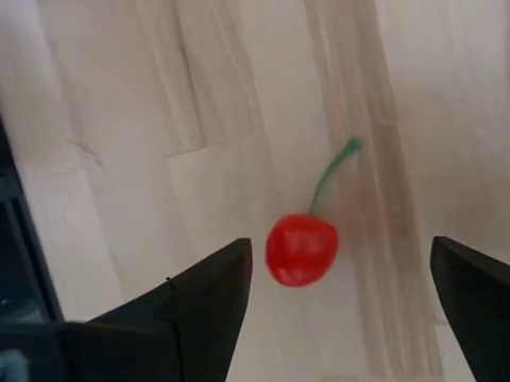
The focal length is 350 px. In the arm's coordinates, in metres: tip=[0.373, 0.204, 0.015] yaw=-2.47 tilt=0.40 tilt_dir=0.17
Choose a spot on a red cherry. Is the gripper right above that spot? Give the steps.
Red cherry: pixel (303, 249)
Spot straight below the gripper: (352, 236)
Offset right in the image ≈ -0.011 m
Offset up in the image ≈ 0.000 m
Image right, in the arm's axes = (cos(yaw), sin(yaw)) = (cos(-2.47), sin(-2.47)) = (-0.783, -0.622)
Image up, in the arm's axes = (-sin(yaw), cos(yaw)) = (0.622, -0.783)
Move = offset right · image right + offset up · image up = -0.011 · (-0.783, -0.622) + 0.000 · (0.622, -0.783) = (0.009, 0.007) m
Target = tip + move = (0.373, 0.204) + (0.009, 0.007) = (0.382, 0.211) m
Length of the move = √(0.009² + 0.007²) = 0.011 m
Lined up (within 0.02 m)? 0.011 < 0.02, so yes
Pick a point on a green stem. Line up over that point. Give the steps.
Green stem: pixel (353, 144)
Spot straight below the gripper: (352, 236)
Offset right in the image ≈ -0.001 m
Offset up in the image ≈ 0.033 m
Image right, in the arm's axes = (cos(yaw), sin(yaw)) = (cos(-2.47), sin(-2.47)) = (-0.783, -0.622)
Image up, in the arm's axes = (-sin(yaw), cos(yaw)) = (0.622, -0.783)
Move = offset right · image right + offset up · image up = -0.001 · (-0.783, -0.622) + 0.033 · (0.622, -0.783) = (0.021, -0.025) m
Target = tip + move = (0.373, 0.204) + (0.021, -0.025) = (0.394, 0.179) m
Length of the move = √(0.021² + (-0.025)²) = 0.033 m
Already lined up (within 0.02 m)? 0.033 ≥ 0.02, so no
